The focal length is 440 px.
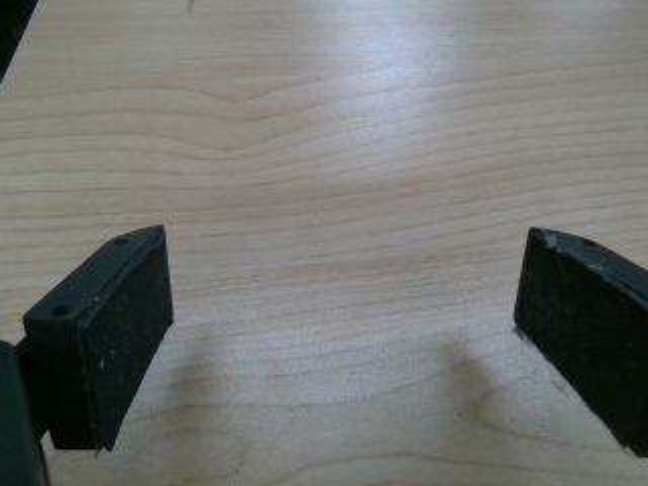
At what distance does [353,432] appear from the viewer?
10.4 cm

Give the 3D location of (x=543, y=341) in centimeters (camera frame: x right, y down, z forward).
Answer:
(4.5, 2.0, 9.2)

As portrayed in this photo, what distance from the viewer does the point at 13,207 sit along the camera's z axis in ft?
0.443

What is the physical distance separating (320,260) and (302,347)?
0.027m

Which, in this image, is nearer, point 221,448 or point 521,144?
point 221,448

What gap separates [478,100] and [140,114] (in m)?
0.127

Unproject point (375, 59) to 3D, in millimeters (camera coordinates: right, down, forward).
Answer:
(21, -74, 180)

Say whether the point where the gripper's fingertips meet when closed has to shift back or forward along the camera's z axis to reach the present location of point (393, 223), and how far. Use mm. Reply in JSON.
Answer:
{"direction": "forward", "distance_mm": 24}

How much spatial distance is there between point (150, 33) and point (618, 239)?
7.62 inches

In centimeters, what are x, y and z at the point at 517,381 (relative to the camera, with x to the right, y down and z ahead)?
(4.8, 3.4, 11.1)

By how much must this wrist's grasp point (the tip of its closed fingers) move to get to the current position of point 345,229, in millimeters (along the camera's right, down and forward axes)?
(3, -6, 23)

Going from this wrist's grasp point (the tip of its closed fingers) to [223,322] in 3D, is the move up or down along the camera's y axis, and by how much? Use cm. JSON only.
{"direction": "down", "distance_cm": 1.9}

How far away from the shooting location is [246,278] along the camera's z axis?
0.125m

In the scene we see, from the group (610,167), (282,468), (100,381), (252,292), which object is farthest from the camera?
(610,167)

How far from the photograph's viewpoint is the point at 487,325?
0.119 meters

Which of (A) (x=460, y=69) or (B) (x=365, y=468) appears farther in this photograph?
(A) (x=460, y=69)

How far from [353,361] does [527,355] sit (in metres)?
0.045

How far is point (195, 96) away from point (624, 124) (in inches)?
6.21

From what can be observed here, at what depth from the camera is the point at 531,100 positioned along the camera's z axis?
16.9cm

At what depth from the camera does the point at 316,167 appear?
148 mm

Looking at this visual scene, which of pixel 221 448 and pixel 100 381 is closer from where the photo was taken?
pixel 100 381

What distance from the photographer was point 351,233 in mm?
134

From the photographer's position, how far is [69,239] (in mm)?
129

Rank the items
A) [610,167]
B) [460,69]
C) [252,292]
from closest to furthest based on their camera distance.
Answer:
[252,292] → [610,167] → [460,69]

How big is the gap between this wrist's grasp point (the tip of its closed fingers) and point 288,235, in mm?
26

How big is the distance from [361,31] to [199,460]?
0.174 metres

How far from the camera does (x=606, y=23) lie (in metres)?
0.198
